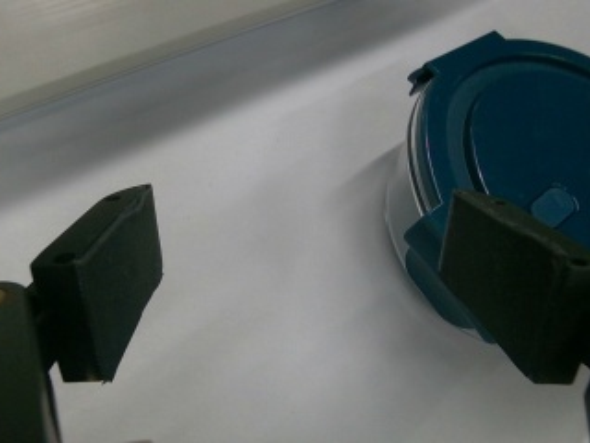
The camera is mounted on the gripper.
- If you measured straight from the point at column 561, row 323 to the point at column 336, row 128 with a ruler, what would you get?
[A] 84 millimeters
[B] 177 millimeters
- B
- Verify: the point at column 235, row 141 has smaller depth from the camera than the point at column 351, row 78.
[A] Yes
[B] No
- A
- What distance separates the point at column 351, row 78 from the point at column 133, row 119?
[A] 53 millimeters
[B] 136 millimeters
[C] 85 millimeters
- B
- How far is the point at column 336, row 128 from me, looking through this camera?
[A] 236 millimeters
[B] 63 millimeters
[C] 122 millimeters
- A
